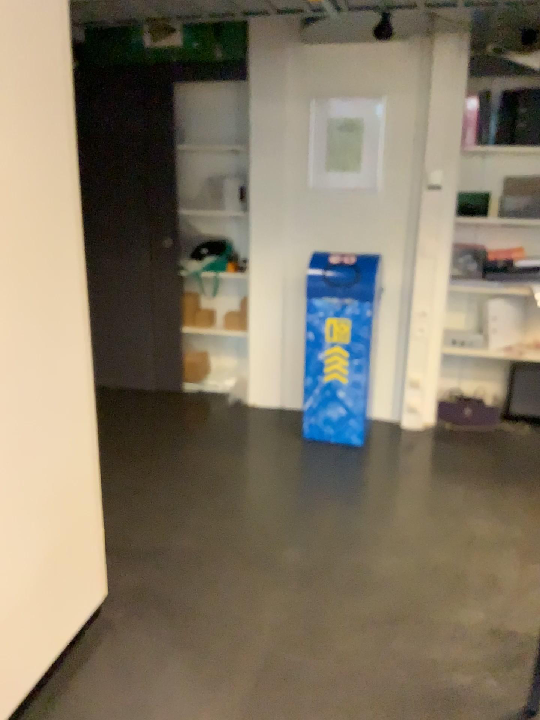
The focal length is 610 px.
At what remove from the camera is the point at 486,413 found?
3.94 meters

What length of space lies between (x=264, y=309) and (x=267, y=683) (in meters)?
2.45

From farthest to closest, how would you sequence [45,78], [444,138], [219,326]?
[219,326] > [444,138] > [45,78]

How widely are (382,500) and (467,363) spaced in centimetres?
153

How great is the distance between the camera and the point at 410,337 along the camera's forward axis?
3.65 meters

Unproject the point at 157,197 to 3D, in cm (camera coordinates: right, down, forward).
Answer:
(-74, -105, 397)

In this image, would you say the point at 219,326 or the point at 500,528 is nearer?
the point at 500,528

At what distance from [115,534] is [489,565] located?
1524 millimetres

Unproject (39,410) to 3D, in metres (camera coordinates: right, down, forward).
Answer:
(-0.63, 0.14, 1.66)

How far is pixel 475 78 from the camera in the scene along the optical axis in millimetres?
3342

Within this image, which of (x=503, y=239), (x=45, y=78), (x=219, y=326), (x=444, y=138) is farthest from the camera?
(x=219, y=326)

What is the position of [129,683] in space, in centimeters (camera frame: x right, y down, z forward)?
(-42, 97, 183)

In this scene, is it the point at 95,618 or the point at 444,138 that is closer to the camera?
the point at 95,618

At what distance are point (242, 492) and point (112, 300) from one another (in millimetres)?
1905

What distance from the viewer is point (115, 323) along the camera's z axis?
4281 mm

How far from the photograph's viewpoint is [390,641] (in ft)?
6.58

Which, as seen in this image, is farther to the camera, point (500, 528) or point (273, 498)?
point (273, 498)

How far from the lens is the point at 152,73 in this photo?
3746 mm

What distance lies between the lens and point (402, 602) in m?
2.20

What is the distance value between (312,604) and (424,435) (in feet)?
5.71

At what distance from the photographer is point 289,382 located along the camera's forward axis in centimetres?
401

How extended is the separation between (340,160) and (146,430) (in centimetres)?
197

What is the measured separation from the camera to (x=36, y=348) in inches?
63.7
